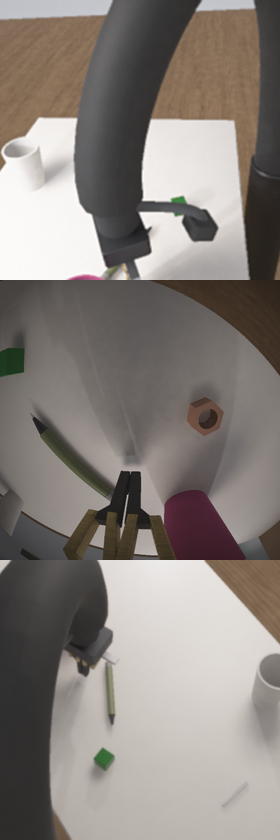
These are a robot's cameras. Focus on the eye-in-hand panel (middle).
Give me the depth of the cube at (x=14, y=365). (in cm) Leave out the unit.
8.2
30 cm: is the marker at (x=71, y=460) farther than that from the camera? Write 1 for yes and 0 for no.
0
What's the depth to the nut at (x=211, y=421) in cm? Leave out the unit.
10.3
Does the camera see the cup at (x=198, y=529) from a shorter distance than pixel (x=158, y=483)? Write 1 for yes and 0 for no.
1
Could you tell me how far apart the marker at (x=71, y=460) and the cup at (x=198, y=529) really are in cm? Leave out the unit.
13.6
quick check: pixel (x=89, y=285) or pixel (x=31, y=351) closer to cam?
pixel (x=89, y=285)
Measured from the camera, is pixel (x=184, y=445) farther than pixel (x=150, y=325)? Write 1 for yes and 0 for no.
1
